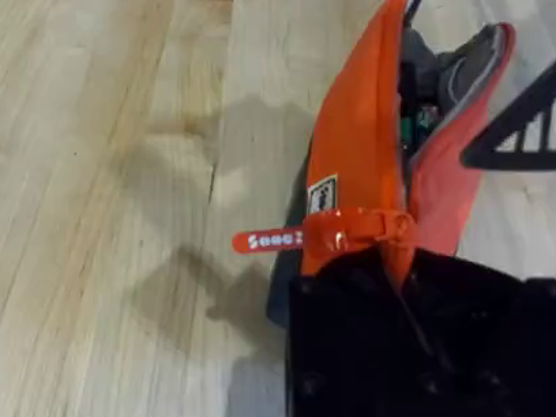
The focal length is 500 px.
Query: What distance separates the surface at (x=278, y=141) from the camera? (in millimeters) No need to be exact. Answer in JSON.
Result: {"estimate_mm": 328}
Query: Depth reading at the surface at (x=449, y=142)? (in millimeters) No need to be exact. Answer in JSON.
Result: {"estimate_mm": 214}
Query: Please compare the surface at (x=282, y=401) and the surface at (x=112, y=134) and say which is nearer to the camera. Answer in JSON.
Result: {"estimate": "surface at (x=282, y=401)"}
Query: Work out whether the surface at (x=64, y=391) or the surface at (x=300, y=172) is the more distant one. Answer in JSON.
Result: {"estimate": "surface at (x=300, y=172)"}
Query: Is the surface at (x=138, y=68) less than 800 mm out from the lens? Answer in JSON.
Result: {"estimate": true}
